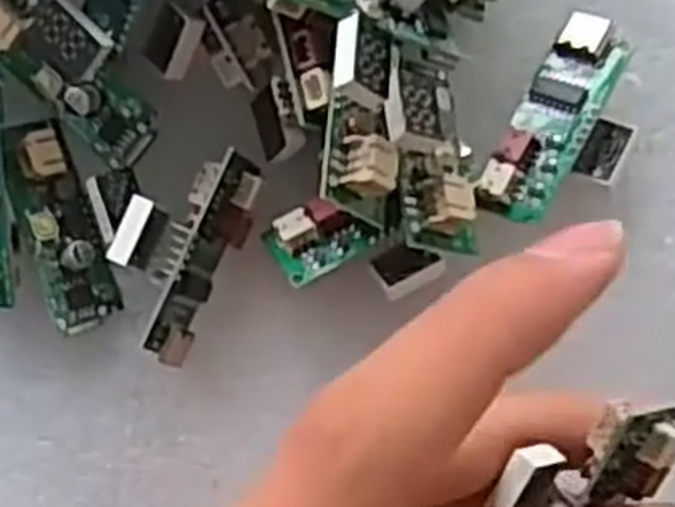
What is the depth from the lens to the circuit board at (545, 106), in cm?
19.2
